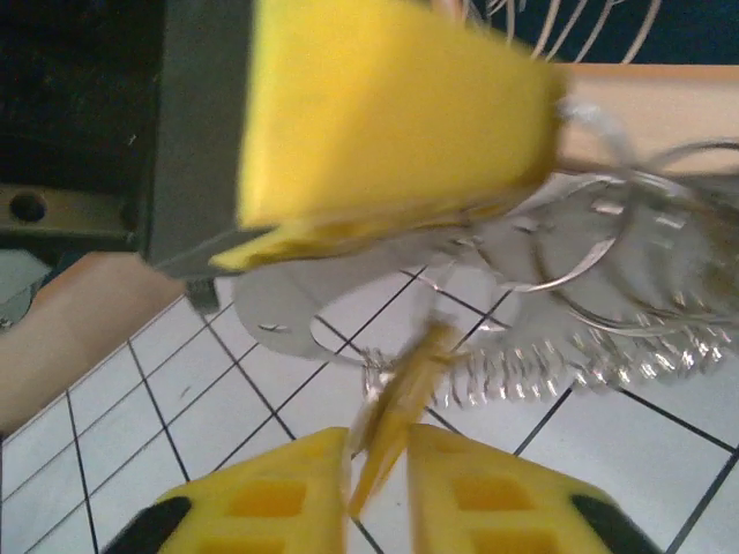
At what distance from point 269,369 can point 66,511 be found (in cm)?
25.4

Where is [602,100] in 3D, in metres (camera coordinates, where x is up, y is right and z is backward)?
(0.177, 0.228, -0.442)

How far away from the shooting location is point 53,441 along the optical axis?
0.557m

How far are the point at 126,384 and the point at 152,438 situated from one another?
0.120 m

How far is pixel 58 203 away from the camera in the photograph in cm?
9.4

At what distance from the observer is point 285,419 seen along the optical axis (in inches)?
17.07

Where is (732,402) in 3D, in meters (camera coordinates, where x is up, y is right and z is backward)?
(-0.078, 0.236, -0.293)

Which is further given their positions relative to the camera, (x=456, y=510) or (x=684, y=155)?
(x=684, y=155)

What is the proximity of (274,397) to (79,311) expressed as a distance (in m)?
0.376

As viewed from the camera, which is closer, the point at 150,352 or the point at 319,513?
the point at 319,513

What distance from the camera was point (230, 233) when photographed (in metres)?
0.060

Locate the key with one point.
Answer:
(397,398)

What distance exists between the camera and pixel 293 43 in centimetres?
5.2

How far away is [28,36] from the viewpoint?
3.15 inches

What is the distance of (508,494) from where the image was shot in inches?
2.78

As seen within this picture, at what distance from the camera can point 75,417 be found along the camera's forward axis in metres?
0.572

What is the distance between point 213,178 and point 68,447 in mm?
619

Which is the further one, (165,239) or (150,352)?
(150,352)
